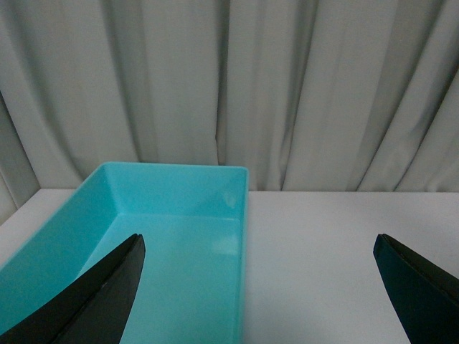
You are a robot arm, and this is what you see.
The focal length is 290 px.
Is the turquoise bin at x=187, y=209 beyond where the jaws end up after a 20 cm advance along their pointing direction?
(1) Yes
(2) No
(1) Yes
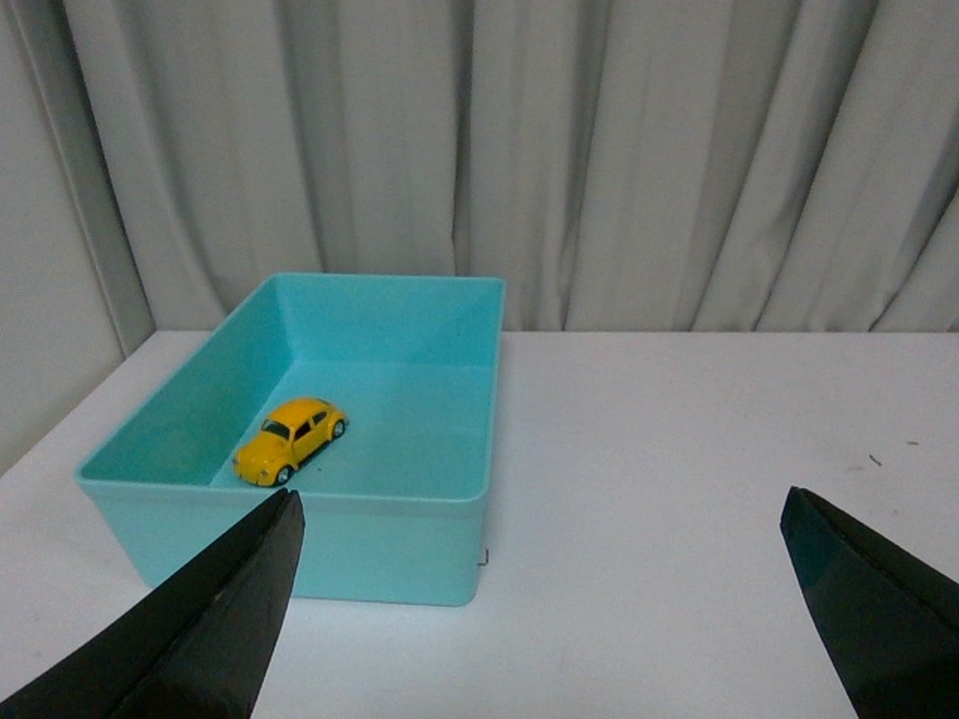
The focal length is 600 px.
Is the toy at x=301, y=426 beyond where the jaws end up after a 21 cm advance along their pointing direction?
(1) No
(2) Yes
(2) Yes
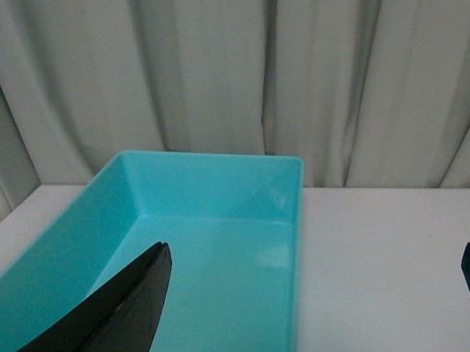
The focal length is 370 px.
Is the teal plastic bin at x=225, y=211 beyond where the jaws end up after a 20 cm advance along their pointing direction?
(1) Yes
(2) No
(1) Yes
